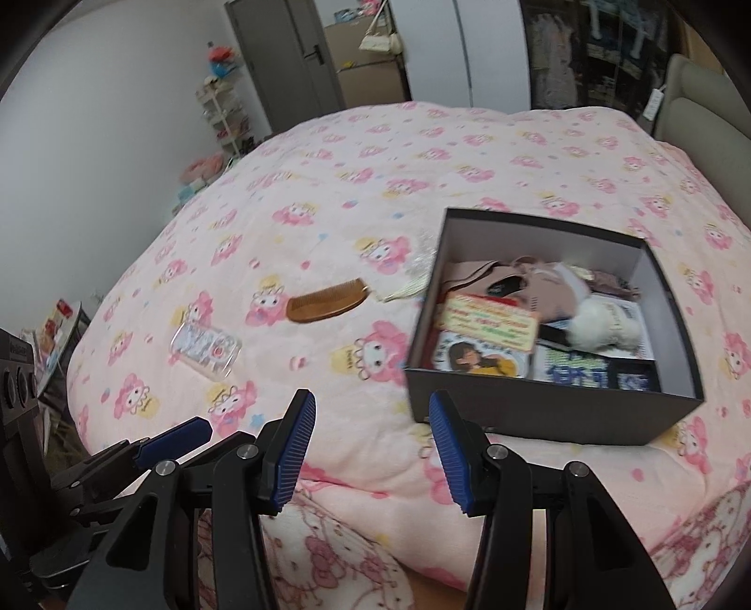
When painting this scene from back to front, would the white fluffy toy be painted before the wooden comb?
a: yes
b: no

b

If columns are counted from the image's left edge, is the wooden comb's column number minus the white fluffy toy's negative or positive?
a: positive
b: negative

b

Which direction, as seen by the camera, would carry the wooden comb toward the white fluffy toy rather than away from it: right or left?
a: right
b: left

a

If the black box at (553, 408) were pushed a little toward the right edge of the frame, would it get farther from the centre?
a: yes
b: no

a

